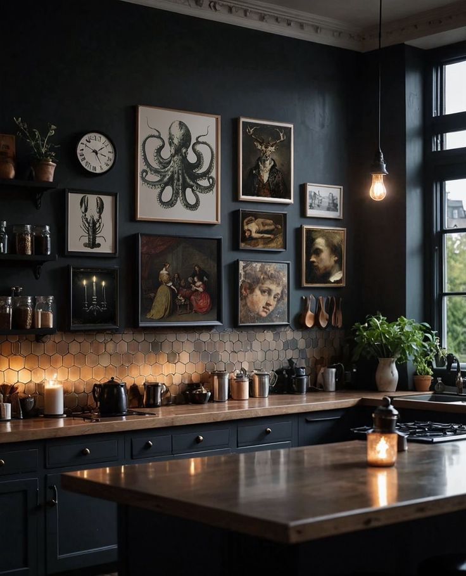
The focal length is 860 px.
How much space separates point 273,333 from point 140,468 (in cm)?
330

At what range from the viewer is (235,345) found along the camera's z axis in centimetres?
639

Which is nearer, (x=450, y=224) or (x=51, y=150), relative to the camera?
(x=51, y=150)

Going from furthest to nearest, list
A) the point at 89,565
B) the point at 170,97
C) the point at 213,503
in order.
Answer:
the point at 170,97 > the point at 89,565 > the point at 213,503

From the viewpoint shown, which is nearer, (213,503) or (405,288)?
(213,503)

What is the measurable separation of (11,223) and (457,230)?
349 cm

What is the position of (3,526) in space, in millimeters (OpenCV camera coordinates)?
(-1247, 1293, 4645)

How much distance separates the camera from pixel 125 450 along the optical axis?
5098 mm

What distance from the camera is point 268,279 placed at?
6.55 m

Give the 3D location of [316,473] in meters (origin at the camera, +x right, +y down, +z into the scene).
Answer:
(0.32, 0.71, 3.26)

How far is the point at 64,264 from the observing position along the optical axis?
5551mm

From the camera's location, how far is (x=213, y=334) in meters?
6.27

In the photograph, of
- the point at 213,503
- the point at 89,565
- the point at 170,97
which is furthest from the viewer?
the point at 170,97

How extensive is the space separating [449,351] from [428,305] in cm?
41

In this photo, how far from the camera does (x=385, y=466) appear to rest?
3.38 meters

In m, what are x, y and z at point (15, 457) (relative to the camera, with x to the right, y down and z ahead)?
(-1.19, 0.93, 4.67)

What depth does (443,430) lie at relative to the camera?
4.57 meters

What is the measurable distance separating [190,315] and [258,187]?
45.5 inches

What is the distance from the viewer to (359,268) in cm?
718

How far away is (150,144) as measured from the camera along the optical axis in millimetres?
5945

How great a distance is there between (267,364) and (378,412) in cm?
317

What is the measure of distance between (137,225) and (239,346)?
1.24 metres

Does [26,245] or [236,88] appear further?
[236,88]
